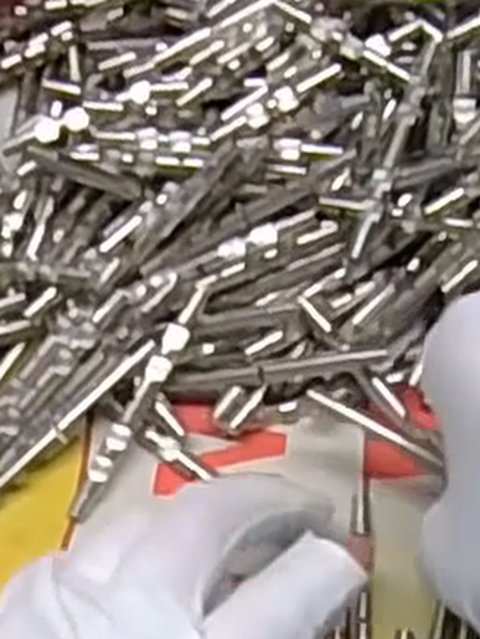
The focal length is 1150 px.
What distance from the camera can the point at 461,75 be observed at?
1.009 feet

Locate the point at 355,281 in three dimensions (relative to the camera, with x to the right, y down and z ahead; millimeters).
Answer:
(32, -10, 315)

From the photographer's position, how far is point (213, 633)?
22.5 centimetres

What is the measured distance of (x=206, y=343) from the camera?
1.044 ft

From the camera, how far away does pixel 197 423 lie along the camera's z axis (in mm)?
315

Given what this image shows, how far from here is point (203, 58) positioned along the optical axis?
338 mm

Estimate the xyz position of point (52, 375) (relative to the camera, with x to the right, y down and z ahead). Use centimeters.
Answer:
(-5.0, 1.5, 31.2)

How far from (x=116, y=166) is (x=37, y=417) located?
0.07 m

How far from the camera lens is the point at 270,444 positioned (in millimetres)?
313

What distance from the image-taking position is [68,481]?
12.21 inches

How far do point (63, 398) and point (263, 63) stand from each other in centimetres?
10.8

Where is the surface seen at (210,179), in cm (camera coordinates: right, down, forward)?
(-0.8, -3.7, 31.7)

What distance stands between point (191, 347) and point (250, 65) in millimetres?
80

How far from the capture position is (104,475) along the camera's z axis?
302 mm

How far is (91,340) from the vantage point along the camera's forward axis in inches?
12.36
